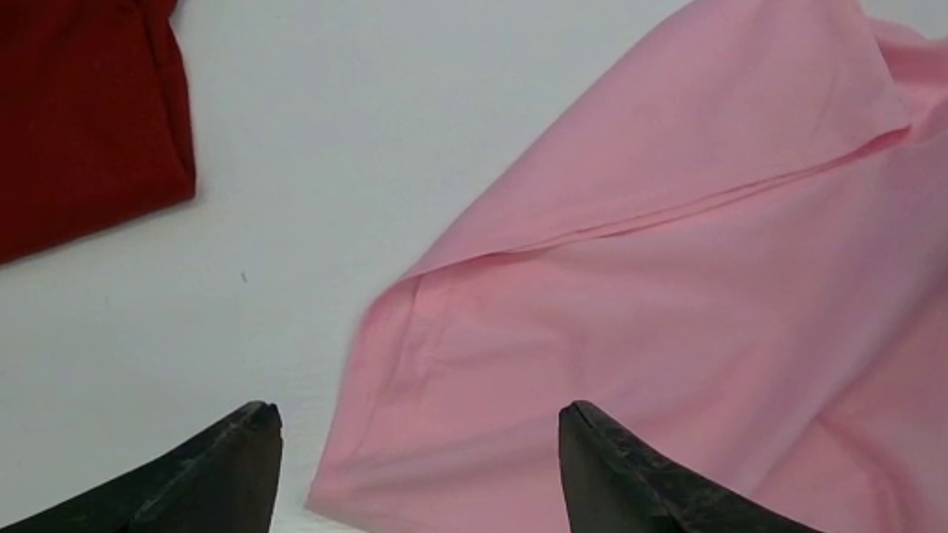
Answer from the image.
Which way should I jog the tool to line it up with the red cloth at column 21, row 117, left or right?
Left
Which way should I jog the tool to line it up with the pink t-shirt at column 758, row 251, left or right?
Right
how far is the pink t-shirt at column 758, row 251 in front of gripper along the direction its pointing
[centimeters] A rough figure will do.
19 cm
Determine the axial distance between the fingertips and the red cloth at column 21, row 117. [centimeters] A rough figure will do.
29 cm
